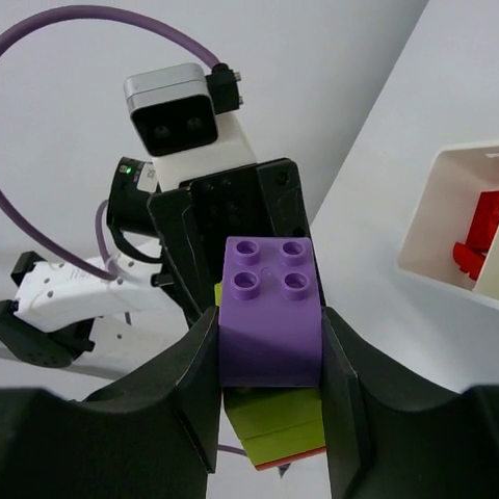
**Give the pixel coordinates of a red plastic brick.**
(480, 234)

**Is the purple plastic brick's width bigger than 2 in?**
nope

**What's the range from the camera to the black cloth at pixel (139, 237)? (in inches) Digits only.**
not in this picture

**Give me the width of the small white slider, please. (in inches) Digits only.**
small white slider not found

